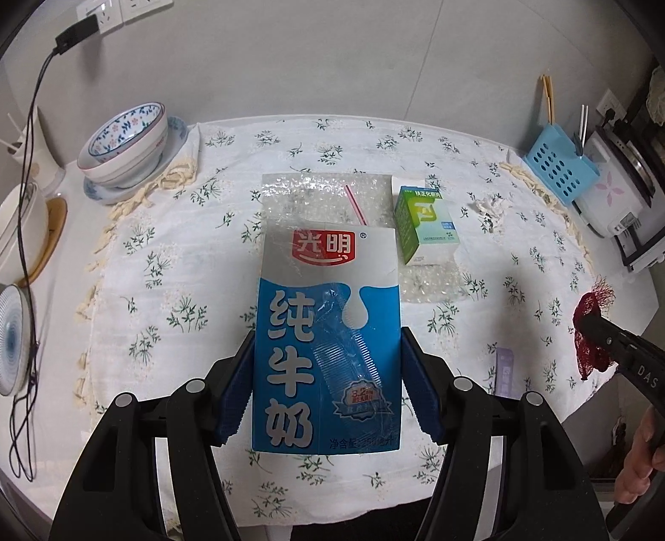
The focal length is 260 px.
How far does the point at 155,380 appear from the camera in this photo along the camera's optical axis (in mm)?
198

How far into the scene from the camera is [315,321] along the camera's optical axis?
110 millimetres

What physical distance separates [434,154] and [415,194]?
19.0 cm

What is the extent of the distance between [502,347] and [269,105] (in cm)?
49.0

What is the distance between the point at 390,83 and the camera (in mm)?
348

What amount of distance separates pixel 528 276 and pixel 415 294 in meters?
0.203

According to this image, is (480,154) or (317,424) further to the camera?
(480,154)

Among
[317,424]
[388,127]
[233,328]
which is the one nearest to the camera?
[317,424]

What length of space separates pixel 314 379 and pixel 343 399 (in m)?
0.015

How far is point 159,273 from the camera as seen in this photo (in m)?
0.246

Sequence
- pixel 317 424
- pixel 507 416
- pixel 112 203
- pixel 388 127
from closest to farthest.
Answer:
pixel 507 416
pixel 317 424
pixel 112 203
pixel 388 127

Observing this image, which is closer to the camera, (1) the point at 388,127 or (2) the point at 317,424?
(2) the point at 317,424

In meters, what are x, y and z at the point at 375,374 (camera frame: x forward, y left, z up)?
(0.104, -0.018, -0.044)

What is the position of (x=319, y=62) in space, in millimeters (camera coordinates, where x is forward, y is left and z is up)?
(307, 18, 317)

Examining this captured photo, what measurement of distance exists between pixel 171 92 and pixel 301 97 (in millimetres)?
223

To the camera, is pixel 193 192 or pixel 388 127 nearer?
pixel 193 192

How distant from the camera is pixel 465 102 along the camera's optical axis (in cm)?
37.5

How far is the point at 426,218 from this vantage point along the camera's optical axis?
0.250m

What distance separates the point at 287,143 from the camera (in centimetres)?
35.5

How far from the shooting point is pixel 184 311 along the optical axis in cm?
23.2

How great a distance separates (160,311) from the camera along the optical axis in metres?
0.228

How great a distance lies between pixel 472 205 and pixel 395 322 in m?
0.323

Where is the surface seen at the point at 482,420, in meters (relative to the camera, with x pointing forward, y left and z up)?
(0.058, -0.044, -0.043)
